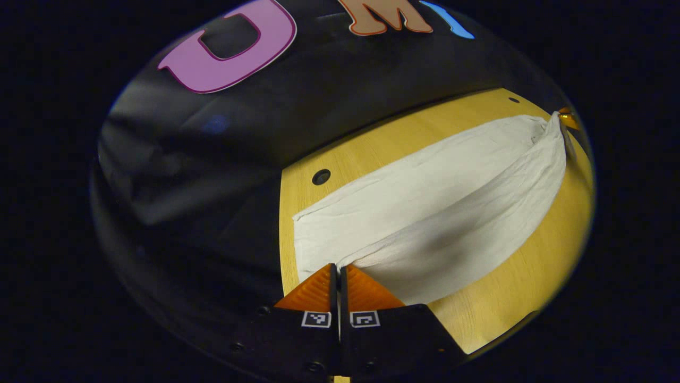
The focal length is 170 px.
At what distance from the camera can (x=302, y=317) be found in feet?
0.201

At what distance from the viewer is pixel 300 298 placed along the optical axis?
0.085m

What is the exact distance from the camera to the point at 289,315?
6.2 cm

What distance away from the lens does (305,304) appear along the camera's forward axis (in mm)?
80

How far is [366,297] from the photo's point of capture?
0.286 feet

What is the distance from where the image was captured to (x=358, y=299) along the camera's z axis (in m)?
0.085

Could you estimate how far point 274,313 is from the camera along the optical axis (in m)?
0.062
